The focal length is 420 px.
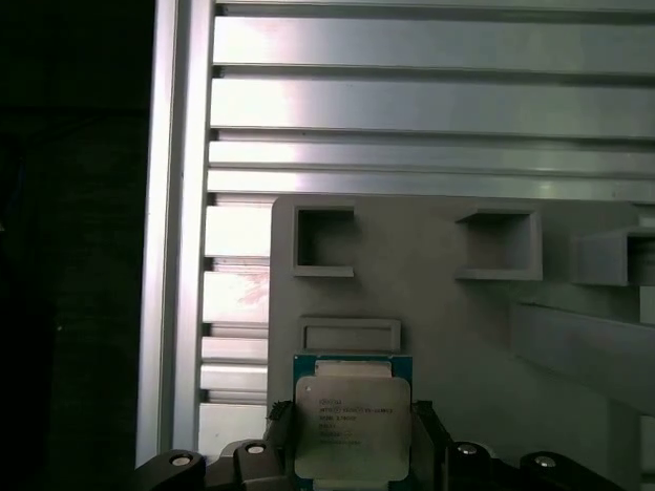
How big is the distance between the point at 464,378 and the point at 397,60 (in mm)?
195

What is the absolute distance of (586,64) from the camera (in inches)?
10.00

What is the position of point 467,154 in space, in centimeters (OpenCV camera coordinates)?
(8.5, -5.5, 25.4)

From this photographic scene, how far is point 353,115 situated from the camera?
25.5cm

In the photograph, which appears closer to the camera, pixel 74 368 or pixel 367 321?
pixel 367 321

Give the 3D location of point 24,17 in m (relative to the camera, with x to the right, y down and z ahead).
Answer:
(-0.817, -0.617, 1.124)

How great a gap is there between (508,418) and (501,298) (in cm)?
7.0

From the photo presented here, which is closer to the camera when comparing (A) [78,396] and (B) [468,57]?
(B) [468,57]

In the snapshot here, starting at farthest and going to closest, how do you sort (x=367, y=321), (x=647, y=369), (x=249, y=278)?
(x=249, y=278)
(x=367, y=321)
(x=647, y=369)

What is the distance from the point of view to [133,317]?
42.32 inches

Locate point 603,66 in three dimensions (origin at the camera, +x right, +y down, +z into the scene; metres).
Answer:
(0.169, -0.110, 0.254)

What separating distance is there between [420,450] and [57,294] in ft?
3.983

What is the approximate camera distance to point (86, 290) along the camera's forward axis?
108.4cm

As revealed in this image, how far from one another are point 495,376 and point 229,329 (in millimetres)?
160

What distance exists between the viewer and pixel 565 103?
25.3 centimetres

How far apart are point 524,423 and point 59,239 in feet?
3.918

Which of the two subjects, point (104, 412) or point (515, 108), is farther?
point (104, 412)

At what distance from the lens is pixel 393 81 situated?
256 mm

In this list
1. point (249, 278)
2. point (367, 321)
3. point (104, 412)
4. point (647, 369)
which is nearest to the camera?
point (647, 369)

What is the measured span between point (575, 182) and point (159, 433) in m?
0.295

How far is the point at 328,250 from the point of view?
24.5 centimetres

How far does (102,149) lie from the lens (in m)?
1.097

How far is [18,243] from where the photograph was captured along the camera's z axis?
1097 millimetres
